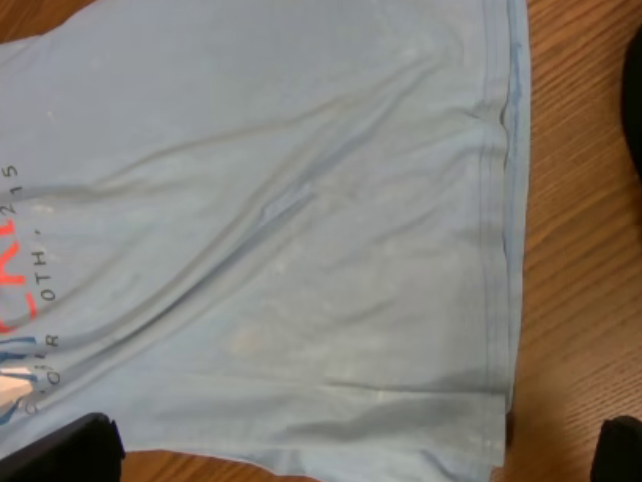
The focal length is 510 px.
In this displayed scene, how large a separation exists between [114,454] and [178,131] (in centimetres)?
34.4

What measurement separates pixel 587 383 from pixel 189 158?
1.098ft

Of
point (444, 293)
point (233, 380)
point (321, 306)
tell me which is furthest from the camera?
point (233, 380)

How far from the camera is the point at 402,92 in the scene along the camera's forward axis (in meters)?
0.349

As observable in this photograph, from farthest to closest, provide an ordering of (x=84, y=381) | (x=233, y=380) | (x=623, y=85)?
1. (x=84, y=381)
2. (x=233, y=380)
3. (x=623, y=85)

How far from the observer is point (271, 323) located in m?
0.404

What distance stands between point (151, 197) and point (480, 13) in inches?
11.04

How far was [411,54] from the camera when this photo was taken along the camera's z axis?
1.131 feet

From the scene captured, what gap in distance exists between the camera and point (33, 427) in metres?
0.498

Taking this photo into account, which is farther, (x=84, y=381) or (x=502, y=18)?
(x=84, y=381)

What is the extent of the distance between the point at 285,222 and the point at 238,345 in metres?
0.109

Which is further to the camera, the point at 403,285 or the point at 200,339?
the point at 200,339

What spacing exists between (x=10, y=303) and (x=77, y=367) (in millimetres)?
88

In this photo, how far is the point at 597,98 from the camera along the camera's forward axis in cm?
31.3

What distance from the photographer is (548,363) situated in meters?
0.343

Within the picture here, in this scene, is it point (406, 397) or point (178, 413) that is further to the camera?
point (178, 413)

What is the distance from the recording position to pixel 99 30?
41.6 centimetres

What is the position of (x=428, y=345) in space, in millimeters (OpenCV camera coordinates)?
(79, 77, 367)

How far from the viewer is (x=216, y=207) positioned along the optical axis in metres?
0.406

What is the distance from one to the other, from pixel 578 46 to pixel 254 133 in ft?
0.749

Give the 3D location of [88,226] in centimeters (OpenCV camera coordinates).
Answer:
(-19.4, -1.2, 44.3)

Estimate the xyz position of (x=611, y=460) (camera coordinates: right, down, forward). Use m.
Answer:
(0.052, 0.039, 0.086)

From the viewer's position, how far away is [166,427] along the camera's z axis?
0.450m
